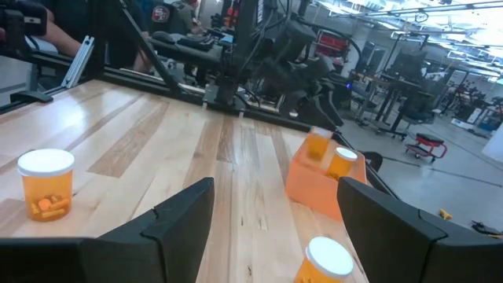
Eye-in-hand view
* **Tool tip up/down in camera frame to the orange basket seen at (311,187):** down
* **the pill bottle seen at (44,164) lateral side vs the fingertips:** left
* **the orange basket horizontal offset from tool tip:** 88 mm to the right
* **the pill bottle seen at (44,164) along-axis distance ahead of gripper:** 132 mm
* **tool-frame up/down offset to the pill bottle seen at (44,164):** 54 mm down
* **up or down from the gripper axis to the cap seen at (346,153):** down
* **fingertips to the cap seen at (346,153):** 448 mm
